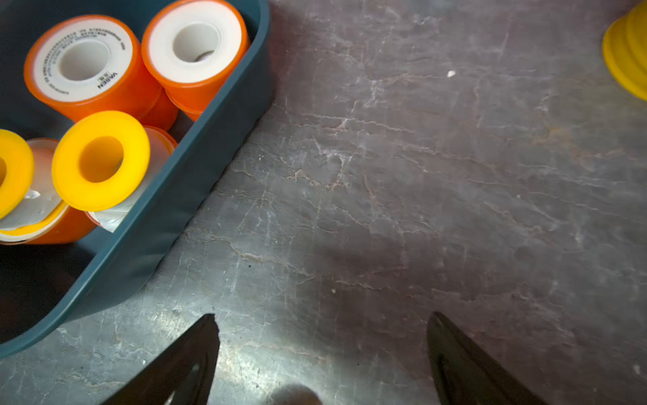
[request] What's the depth to point (517, 274)? I need it in cm.
[reply] 16.4 cm
[request] what depth is point (378, 304) at
I need it in cm.
[reply] 16.2 cm
[request] I'd like the distance from the camera to point (469, 157). I need it in cm.
[reply] 18.5 cm
[request] How far does point (364, 84) sit from point (378, 304)? I need it in cm.
[reply] 17.0 cm
[request] Please report the distance between the lens and point (393, 58). I need it in cm.
[reply] 20.9 cm
[request] Determine whether point (330, 228) is positioned farther from the camera than point (364, 84).
[reply] Nope
[request] What distance is there between point (393, 58) and point (517, 274)? I need it in cm.
[reply] 19.2 cm
[request] How far apart are point (151, 119) and point (469, 157) in real space, point to point? I need it in cm.
[reply] 25.3 cm
